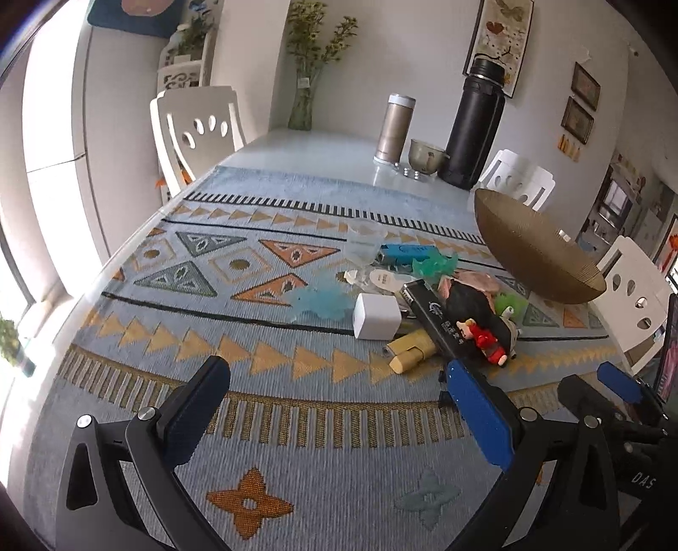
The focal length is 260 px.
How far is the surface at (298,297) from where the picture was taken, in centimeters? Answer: 21.0 cm
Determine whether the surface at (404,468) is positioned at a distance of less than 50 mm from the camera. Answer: no
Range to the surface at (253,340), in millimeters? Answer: 171 mm
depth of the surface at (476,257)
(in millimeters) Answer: 327 mm
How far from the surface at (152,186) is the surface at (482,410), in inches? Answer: 48.4 in
